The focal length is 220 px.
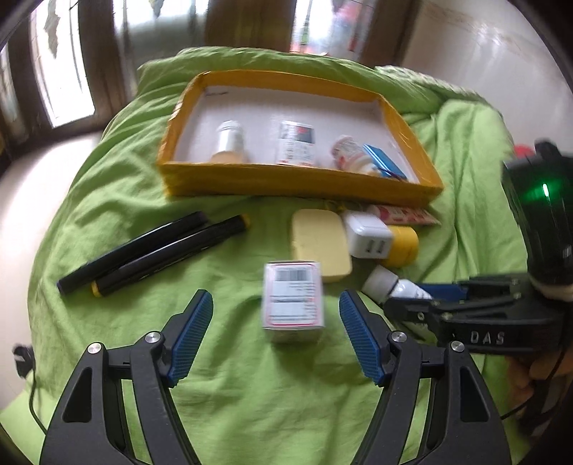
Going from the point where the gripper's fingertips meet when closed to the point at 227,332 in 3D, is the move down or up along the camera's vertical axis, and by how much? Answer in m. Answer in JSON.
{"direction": "down", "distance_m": 0.031}

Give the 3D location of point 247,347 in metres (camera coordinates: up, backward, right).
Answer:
(-0.075, -0.135, -0.019)

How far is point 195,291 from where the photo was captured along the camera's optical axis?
0.150 metres

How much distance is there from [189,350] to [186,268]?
0.091m

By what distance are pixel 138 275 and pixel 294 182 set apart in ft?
0.489

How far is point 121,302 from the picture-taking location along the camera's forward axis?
13.2cm

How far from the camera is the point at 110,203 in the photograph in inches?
6.28

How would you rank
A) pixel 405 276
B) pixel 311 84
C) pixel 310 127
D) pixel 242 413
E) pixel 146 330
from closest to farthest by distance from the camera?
pixel 242 413 < pixel 146 330 < pixel 405 276 < pixel 310 127 < pixel 311 84

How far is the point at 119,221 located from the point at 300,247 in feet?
0.515

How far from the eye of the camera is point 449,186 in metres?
0.235

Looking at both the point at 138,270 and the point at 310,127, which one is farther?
the point at 310,127

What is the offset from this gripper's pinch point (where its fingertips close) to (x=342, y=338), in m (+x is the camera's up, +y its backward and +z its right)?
(-0.038, -0.007, 0.047)

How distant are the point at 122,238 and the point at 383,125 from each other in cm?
39.5

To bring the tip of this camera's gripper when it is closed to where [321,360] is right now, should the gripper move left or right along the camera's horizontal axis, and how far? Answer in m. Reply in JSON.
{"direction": "right", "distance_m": 0.031}

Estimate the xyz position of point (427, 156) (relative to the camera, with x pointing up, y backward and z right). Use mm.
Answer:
(106, -232, 203)

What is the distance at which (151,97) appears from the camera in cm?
27.5

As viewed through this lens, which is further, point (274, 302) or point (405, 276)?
point (405, 276)

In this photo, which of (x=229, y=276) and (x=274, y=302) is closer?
(x=274, y=302)

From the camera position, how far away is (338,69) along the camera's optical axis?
324 millimetres

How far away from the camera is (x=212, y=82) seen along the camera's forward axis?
0.893 ft

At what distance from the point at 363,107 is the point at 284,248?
318 millimetres

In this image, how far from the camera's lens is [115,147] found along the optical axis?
20.4 cm

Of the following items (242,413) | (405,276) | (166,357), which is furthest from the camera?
(405,276)

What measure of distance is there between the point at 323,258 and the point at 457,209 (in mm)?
244

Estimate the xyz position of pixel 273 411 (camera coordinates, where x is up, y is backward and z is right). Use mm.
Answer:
(-110, -105, -1)

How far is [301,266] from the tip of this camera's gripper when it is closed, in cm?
2.3

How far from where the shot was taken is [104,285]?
0.125m
